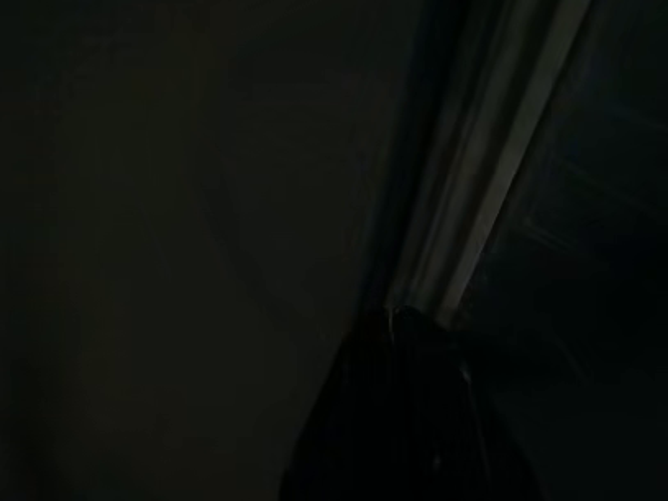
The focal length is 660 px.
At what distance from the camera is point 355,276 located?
10.7 cm

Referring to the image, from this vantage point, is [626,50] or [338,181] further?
[338,181]

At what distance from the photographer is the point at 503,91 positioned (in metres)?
0.079

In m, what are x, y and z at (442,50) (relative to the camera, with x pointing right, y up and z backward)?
(0.014, 0.025, -0.081)

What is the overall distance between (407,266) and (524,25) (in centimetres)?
4.0

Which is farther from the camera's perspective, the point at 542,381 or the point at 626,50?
the point at 542,381

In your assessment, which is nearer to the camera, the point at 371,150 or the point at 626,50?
the point at 626,50

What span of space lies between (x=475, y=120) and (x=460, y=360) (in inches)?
1.20

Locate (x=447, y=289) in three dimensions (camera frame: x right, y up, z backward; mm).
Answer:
(17, -6, -97)

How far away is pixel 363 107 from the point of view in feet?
0.295

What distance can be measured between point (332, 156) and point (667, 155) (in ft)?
0.145

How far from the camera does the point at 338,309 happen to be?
0.365 feet

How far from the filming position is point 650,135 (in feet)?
0.242

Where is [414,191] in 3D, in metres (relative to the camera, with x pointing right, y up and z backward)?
(0.012, 0.008, -0.094)

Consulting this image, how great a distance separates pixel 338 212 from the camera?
10.2 cm

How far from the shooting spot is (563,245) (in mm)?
86

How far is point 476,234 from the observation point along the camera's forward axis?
0.090 m

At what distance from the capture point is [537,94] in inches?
3.01

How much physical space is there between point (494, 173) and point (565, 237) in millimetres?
13

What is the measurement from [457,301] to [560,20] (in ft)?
0.138

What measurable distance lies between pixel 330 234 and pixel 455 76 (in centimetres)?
3.3
